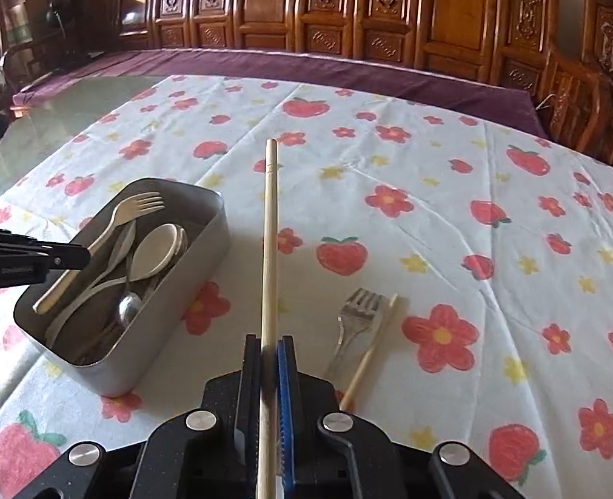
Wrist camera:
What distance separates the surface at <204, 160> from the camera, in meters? 0.485 meters
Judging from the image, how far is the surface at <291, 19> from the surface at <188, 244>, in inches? 46.5 inches
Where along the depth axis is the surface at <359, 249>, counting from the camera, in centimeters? 36.8 centimeters
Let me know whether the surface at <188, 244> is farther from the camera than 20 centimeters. yes
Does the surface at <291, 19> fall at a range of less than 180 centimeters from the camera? yes
